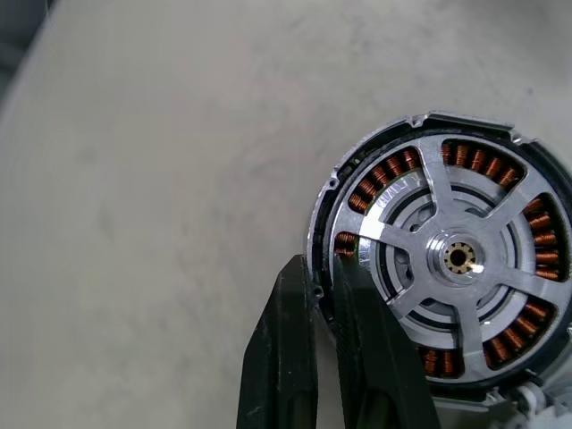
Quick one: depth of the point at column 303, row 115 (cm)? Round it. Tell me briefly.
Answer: Measured from the camera, the point at column 303, row 115 is 13 cm away.
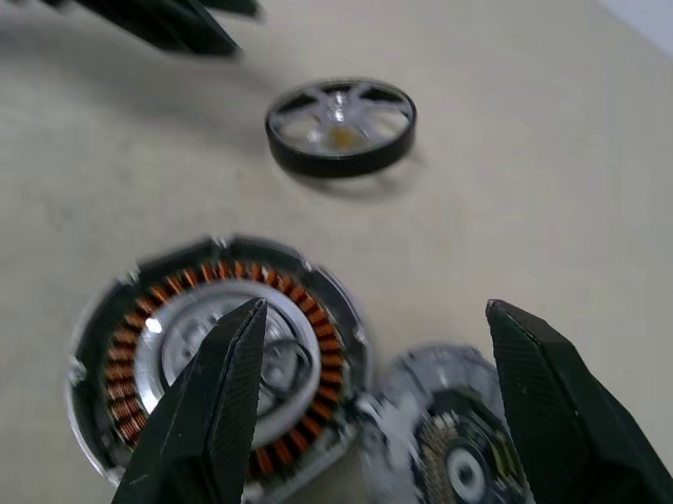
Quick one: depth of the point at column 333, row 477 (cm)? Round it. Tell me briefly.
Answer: Measured from the camera, the point at column 333, row 477 is 11 cm away.
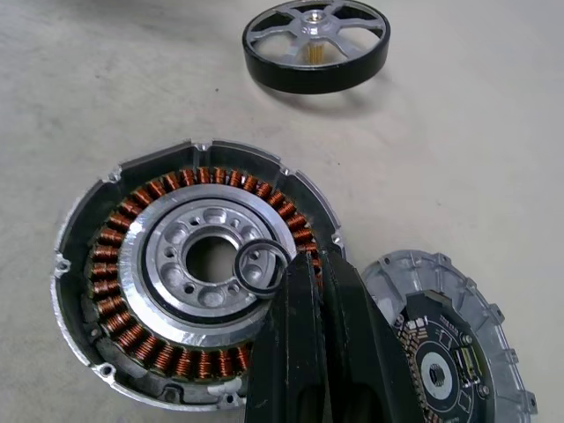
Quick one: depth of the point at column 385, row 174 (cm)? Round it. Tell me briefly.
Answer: Measured from the camera, the point at column 385, row 174 is 15 cm away.
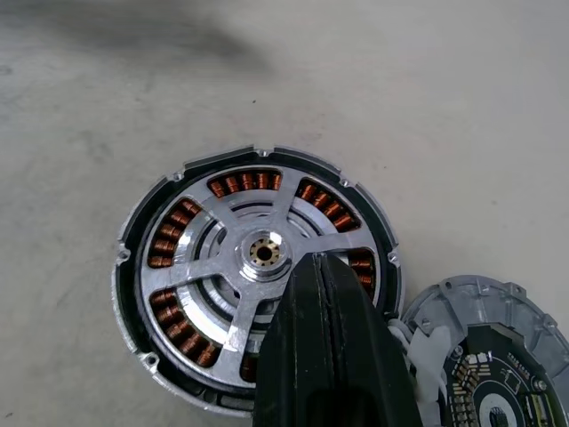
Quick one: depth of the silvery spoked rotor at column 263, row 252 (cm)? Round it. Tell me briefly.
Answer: Measured from the camera, the silvery spoked rotor at column 263, row 252 is 11 cm away.
